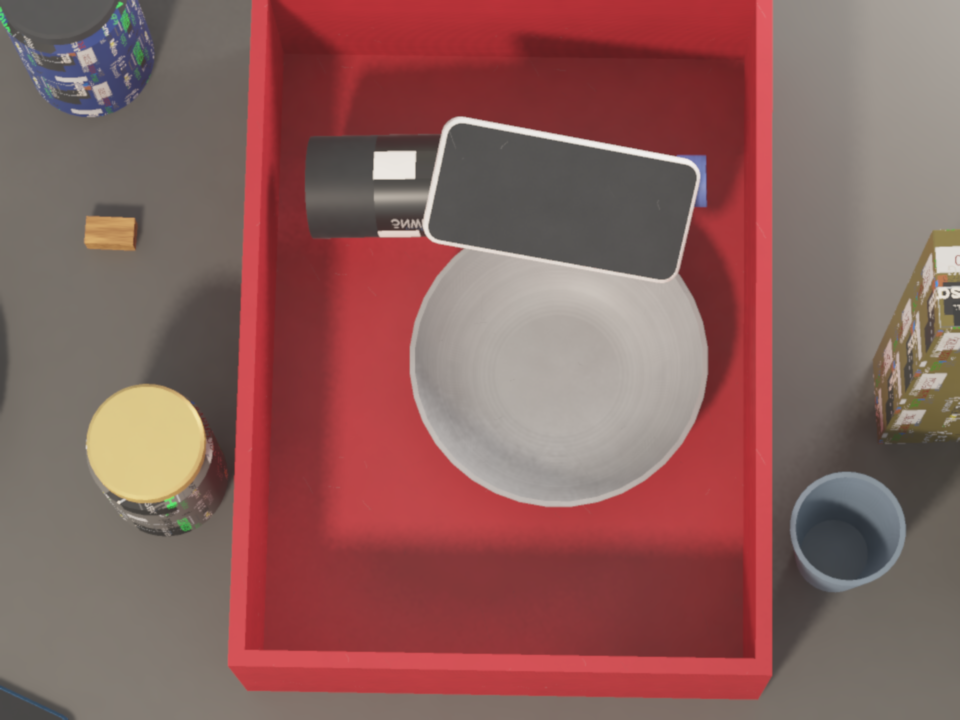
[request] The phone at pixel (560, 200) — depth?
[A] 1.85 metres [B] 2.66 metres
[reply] A
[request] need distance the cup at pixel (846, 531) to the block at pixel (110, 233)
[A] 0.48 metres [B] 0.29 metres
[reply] A
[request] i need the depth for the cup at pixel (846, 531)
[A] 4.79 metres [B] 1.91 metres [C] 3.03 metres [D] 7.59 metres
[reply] B
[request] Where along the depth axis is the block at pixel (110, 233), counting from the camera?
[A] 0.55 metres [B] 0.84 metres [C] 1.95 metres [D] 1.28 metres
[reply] C
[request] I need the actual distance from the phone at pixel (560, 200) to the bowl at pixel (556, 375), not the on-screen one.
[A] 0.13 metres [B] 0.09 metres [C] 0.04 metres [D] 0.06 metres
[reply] A
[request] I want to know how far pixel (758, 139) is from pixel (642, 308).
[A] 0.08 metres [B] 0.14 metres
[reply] B
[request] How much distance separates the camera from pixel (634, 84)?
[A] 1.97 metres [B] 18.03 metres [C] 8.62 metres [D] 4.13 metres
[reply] A
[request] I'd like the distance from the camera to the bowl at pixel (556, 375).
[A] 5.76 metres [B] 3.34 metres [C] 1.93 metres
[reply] C
